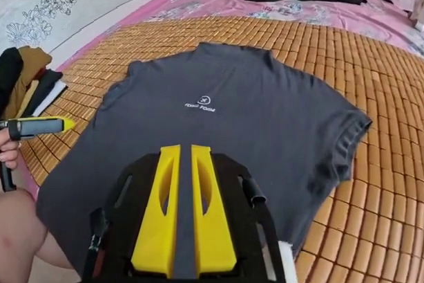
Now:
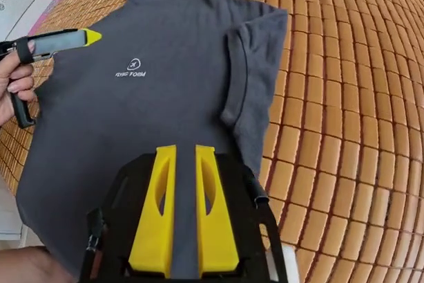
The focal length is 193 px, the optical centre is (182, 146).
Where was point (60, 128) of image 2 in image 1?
[118, 135]
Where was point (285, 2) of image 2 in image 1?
[329, 79]
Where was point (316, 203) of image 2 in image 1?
[349, 228]
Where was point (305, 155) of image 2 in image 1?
[341, 192]
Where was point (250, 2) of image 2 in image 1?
[303, 73]
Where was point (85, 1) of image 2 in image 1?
[150, 36]
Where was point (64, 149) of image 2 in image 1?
[120, 155]
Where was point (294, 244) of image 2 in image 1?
[332, 261]
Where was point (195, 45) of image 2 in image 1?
[259, 98]
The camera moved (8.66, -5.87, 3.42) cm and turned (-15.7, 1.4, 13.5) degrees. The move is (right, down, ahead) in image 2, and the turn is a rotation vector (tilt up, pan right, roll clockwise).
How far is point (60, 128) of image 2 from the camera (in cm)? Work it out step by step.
Same point in image 1: (118, 135)
Lens distortion: too large to triangulate
Depth by eye ≈ 34.5 cm
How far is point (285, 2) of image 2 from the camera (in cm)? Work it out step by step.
Same point in image 1: (329, 79)
Lens distortion: too large to triangulate
Depth by eye ≈ 25.5 cm
